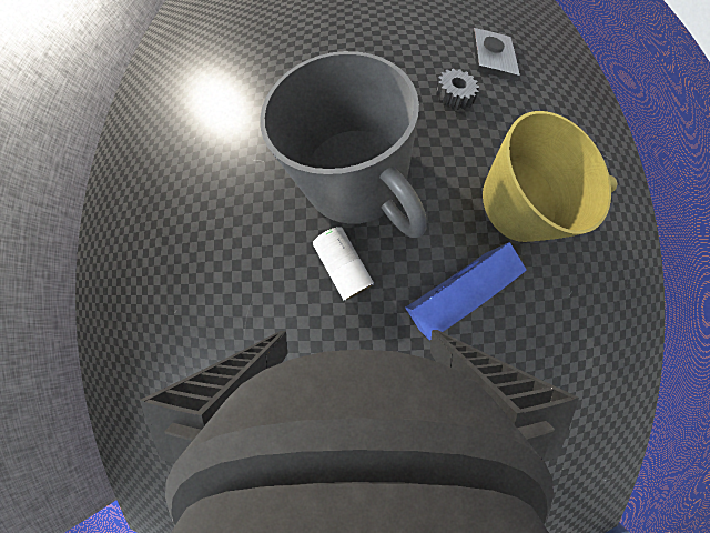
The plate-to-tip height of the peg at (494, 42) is 6 mm.
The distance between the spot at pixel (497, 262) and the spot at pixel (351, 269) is 101 mm.
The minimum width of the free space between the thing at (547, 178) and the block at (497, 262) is 17 mm.
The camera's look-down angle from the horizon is 82°.
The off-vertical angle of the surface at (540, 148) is 7°.
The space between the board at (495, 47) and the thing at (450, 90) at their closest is 29 mm.
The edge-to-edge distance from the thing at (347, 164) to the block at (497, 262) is 35 mm.
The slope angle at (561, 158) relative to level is 83°.
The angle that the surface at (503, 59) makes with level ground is 0°.
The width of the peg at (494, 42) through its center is 24 mm.
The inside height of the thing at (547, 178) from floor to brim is 68 mm.
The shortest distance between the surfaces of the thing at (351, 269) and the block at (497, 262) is 30 mm.
